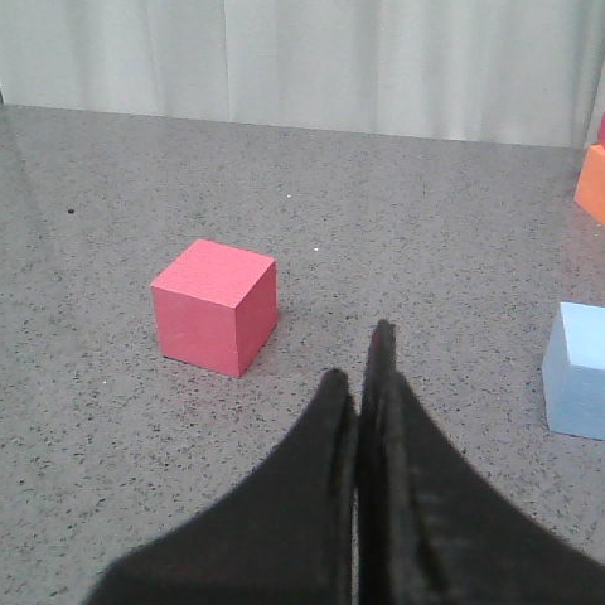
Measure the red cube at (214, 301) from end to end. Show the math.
Actual size ≈ 8.2 cm
Edge pixels: (196, 364), (230, 248)
Size in the image = sqrt((230 - 196)^2 + (364 - 248)^2) = 121 px
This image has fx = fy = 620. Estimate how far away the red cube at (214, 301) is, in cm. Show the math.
Depth = focal length * actual size / size in the image = 620 * 8.2 / 121 = 42.0 cm
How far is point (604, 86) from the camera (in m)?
0.718
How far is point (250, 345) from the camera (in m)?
0.419
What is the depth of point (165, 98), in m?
0.773
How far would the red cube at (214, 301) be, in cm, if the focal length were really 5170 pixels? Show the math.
Depth = focal length * actual size / size in the image = 5170 * 8.2 / 121 = 350.4 cm
